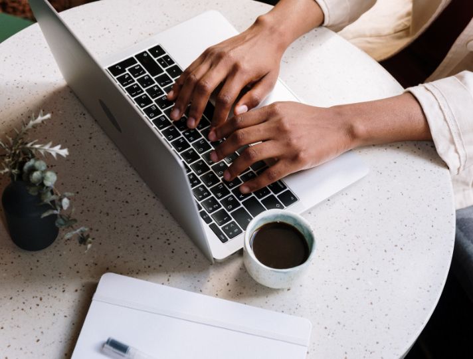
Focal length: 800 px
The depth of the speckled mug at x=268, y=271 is 76.4 centimetres.
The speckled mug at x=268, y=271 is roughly 7.7 centimetres across.
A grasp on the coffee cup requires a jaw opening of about 7.7 centimetres.
